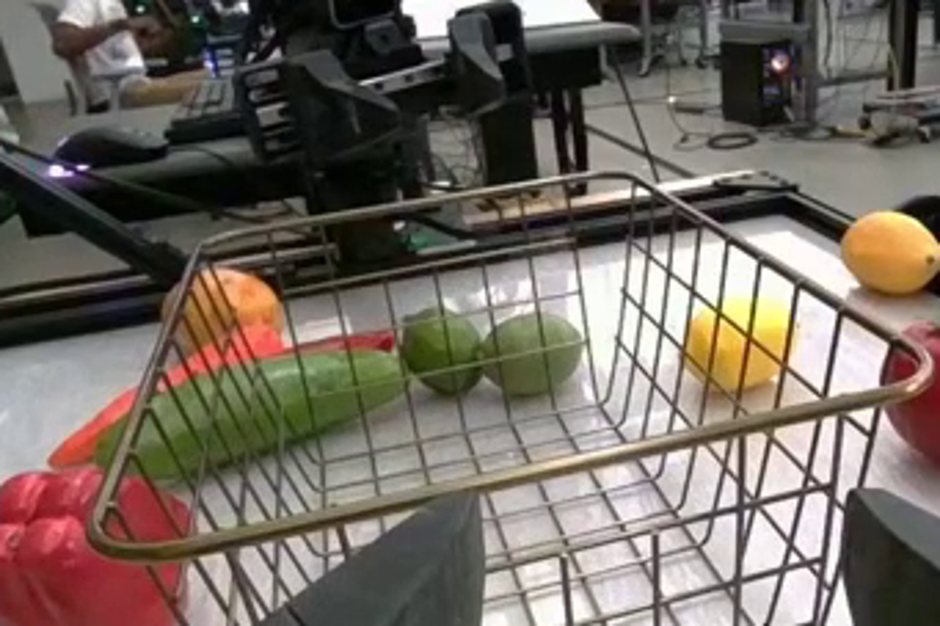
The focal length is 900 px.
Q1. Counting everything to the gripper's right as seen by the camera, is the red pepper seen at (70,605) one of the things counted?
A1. no

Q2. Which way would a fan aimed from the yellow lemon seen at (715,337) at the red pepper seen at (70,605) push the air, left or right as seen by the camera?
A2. left

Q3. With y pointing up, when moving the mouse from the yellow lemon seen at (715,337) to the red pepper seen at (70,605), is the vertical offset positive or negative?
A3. negative

